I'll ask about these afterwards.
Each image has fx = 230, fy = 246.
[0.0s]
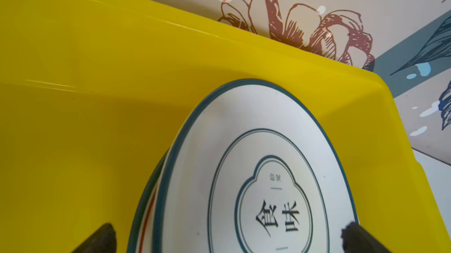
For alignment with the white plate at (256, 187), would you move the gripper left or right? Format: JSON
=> {"estimate": "right"}
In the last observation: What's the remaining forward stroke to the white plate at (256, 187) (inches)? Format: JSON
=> {"estimate_in": 2}
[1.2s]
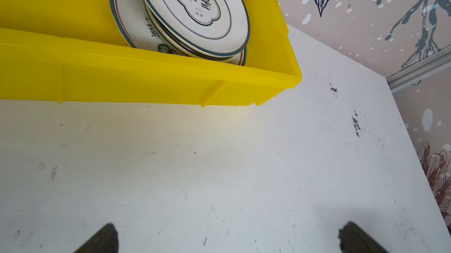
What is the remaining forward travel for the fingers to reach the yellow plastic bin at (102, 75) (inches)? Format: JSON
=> {"estimate_in": 5}
